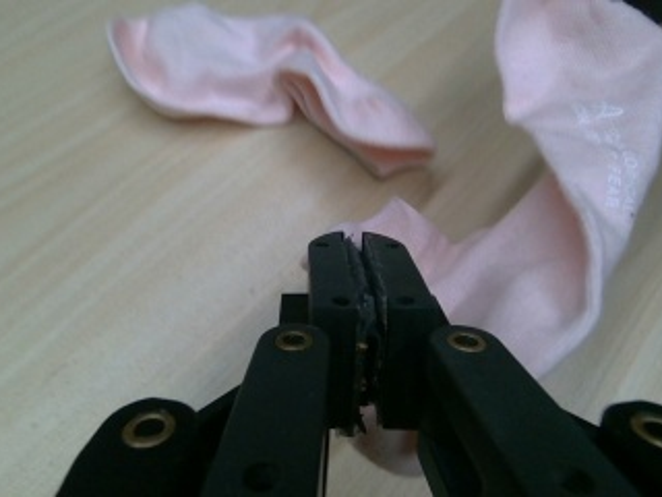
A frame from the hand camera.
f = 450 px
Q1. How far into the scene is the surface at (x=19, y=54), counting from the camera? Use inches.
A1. Roughly 8.5 inches from the viewpoint.

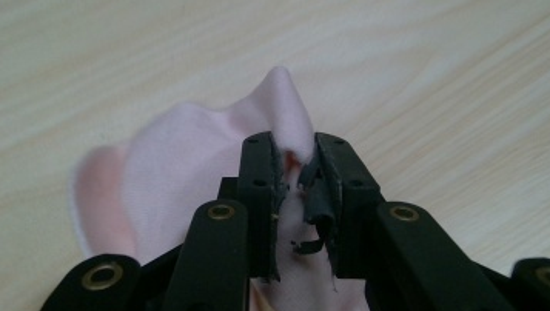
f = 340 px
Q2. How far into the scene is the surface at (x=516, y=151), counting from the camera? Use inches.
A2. Roughly 5.0 inches from the viewpoint.

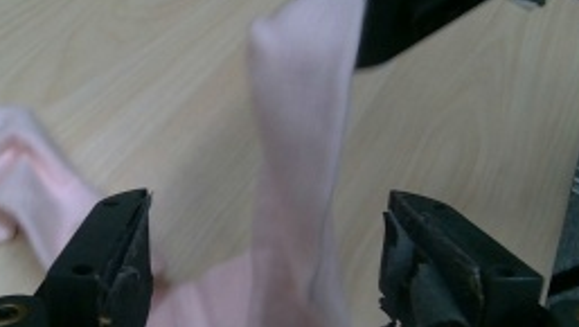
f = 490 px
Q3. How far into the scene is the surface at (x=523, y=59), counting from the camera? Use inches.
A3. Roughly 13.0 inches from the viewpoint.

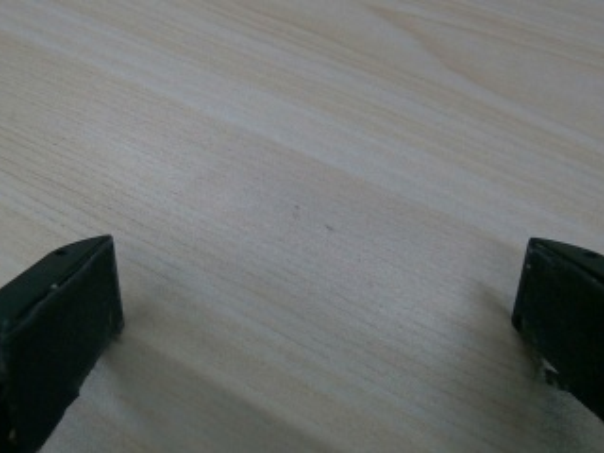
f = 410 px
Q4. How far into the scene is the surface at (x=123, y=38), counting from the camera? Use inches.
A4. Roughly 5.5 inches from the viewpoint.

